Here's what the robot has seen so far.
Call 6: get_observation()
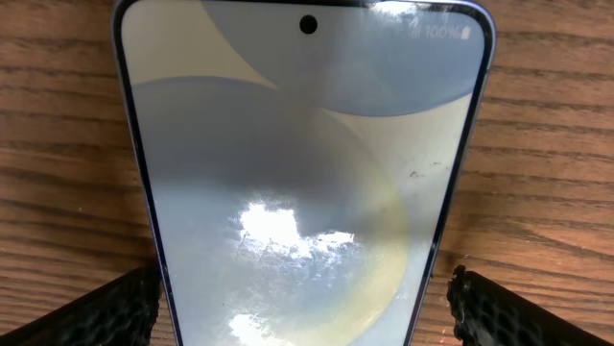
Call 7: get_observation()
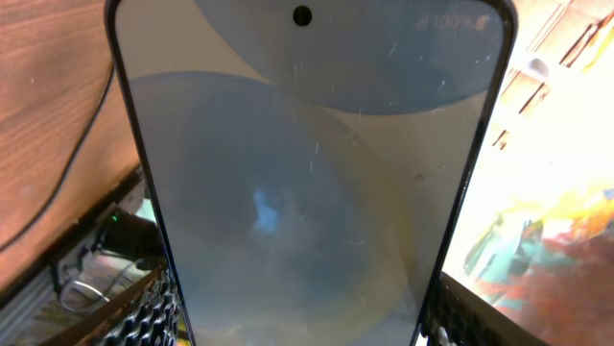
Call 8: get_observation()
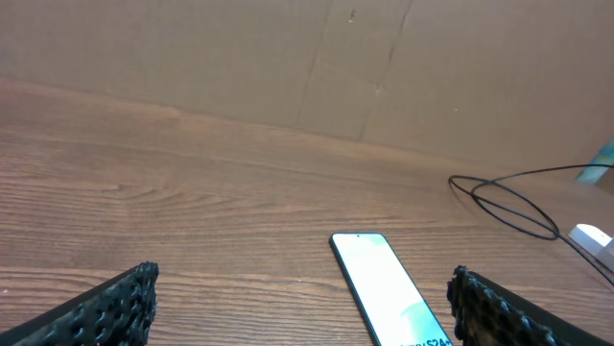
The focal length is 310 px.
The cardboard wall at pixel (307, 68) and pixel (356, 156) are 19.0 cm apart.
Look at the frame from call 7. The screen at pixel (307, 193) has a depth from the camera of 7.2 cm.
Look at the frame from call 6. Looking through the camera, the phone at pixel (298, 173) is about 7.4 cm away.
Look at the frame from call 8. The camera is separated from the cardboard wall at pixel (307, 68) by 57.4 cm.
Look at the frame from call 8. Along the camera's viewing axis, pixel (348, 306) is 30.0 cm out.
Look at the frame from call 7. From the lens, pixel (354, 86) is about 6.1 cm away.
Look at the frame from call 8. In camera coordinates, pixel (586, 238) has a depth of 52.7 cm.
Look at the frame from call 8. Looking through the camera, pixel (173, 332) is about 23.6 cm away.
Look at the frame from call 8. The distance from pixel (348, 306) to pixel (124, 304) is 25.4 cm.
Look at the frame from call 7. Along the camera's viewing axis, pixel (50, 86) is 30.5 cm out.
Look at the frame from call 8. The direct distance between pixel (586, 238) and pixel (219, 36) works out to 70.9 cm.
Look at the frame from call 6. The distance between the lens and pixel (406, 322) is 9.7 cm.
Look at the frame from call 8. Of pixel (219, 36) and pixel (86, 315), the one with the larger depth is pixel (219, 36).
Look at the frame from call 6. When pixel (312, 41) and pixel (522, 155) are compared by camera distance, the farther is pixel (522, 155).
